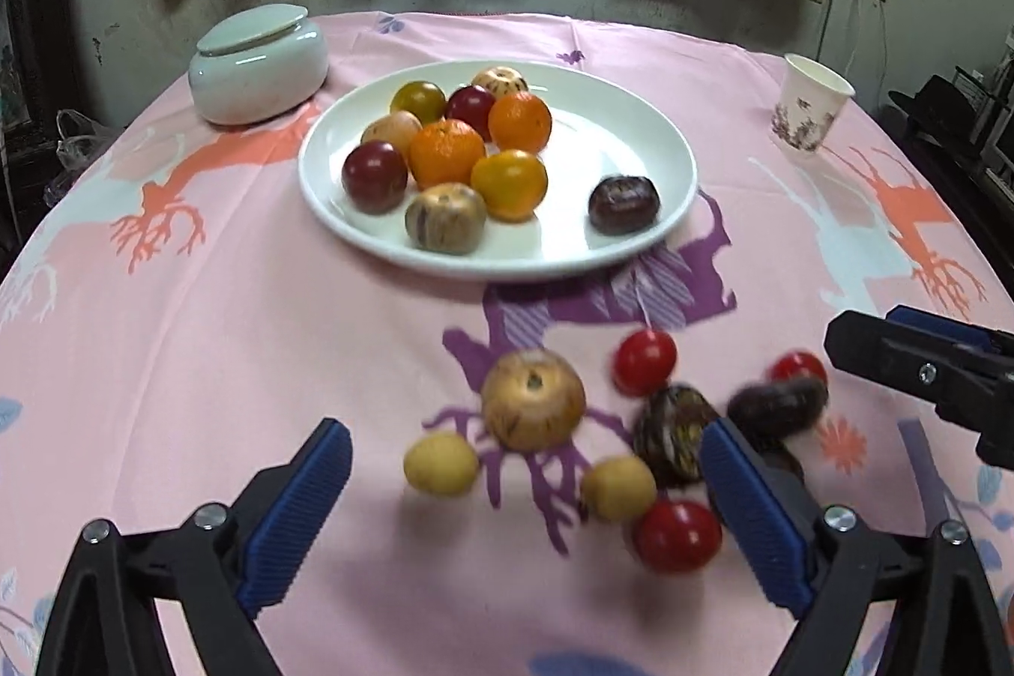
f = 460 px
Operator: If the yellow fruit near [442, 462] and the paper cup swapped places, which way would the paper cup have to move across the image, left or right?
[A] right
[B] left
Robot: B
Operator: If a divider is placed between the paper cup and the yellow fruit near [442, 462], on which side of it in the image does the paper cup end up, right or left?
[A] right
[B] left
Robot: A
Operator: Once the picture is rotated 180 degrees, which would have the larger top-origin y pixel value, the yellow fruit near [442, 462] or the paper cup?
[A] the paper cup
[B] the yellow fruit
Robot: A
Operator: If rows were numbered upward starting from the bottom edge, which of the paper cup or the red cherry tomato near [646, 357] would be in a higher-numbered row?
[A] the red cherry tomato
[B] the paper cup
Robot: B
Operator: Suppose a sound pulse were emitted from the camera. Which would it hit sooner, the yellow fruit near [442, 462] or the paper cup?
[A] the paper cup
[B] the yellow fruit
Robot: B
